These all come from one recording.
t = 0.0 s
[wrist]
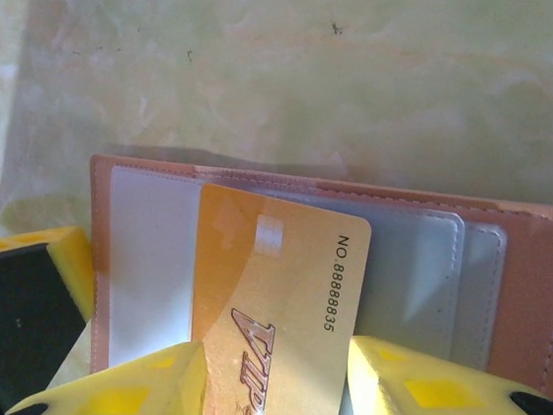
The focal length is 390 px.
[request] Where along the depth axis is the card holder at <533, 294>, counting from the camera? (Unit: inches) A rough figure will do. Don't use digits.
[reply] Three inches
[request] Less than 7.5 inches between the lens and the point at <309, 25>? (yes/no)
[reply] Yes
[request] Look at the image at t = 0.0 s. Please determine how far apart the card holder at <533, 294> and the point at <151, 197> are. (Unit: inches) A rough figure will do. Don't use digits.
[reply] Five inches
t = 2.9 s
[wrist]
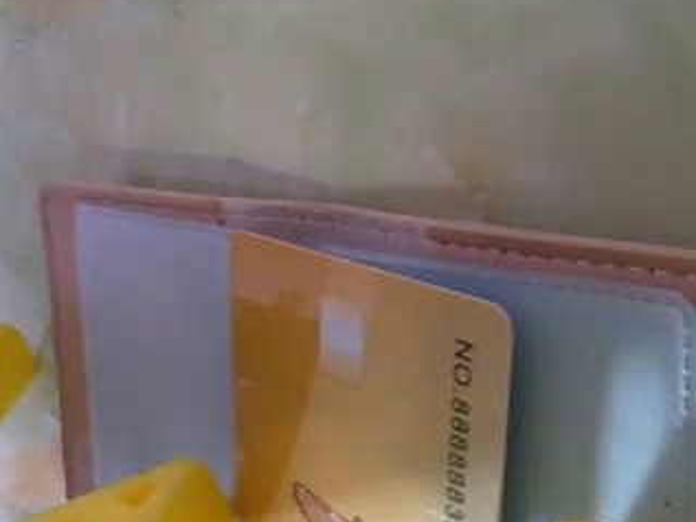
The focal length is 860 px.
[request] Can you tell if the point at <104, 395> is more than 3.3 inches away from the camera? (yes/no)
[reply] Yes
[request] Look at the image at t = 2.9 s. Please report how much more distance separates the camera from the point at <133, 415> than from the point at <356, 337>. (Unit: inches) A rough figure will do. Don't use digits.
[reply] Two inches
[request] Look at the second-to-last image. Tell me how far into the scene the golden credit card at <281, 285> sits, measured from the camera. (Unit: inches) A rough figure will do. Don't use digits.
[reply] Five inches
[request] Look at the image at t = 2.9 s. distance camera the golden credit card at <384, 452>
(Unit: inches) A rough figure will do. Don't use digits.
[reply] Five inches
